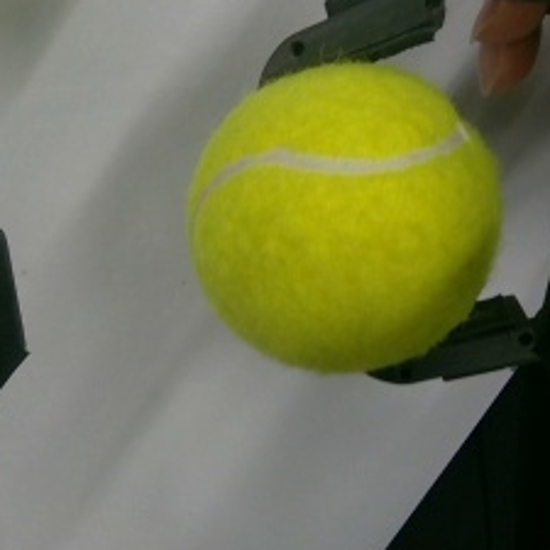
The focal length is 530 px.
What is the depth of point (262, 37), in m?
0.180
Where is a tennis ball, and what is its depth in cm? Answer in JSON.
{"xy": [345, 199], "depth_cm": 7.7}
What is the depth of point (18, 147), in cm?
17.8
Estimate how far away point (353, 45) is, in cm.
11.2
